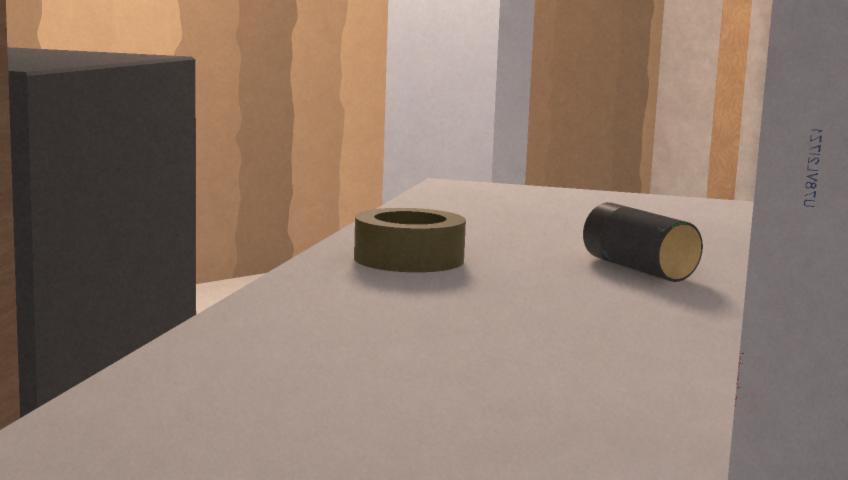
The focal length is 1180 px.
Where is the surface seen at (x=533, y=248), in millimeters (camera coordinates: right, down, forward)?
(52, 4, 558)

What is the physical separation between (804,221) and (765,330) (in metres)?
0.02

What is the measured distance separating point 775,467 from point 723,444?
72 mm

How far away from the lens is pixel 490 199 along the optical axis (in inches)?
27.17

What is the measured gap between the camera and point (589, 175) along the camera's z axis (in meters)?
4.53

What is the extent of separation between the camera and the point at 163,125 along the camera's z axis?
160.3 centimetres

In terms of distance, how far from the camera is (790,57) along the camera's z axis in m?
0.23

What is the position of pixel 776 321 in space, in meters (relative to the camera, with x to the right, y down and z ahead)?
(0.071, 0.017, 0.240)

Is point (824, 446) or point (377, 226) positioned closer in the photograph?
point (824, 446)

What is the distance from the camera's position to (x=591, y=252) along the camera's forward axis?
0.54 metres

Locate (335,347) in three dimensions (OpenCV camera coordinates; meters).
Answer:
(-0.029, 0.035, 0.390)

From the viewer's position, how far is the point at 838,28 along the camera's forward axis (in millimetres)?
226

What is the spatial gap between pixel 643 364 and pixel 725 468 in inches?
3.39

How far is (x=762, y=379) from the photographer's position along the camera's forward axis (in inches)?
9.56

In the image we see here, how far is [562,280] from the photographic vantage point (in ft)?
1.63

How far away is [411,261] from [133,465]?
22.6 cm

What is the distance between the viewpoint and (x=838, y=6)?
8.87 inches

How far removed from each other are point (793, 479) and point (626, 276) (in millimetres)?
265

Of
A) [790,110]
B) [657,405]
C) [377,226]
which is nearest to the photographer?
[790,110]

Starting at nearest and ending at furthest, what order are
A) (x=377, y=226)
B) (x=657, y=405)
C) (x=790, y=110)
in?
1. (x=790, y=110)
2. (x=657, y=405)
3. (x=377, y=226)

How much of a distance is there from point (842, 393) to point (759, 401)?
16mm

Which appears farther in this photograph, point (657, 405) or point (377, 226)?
point (377, 226)
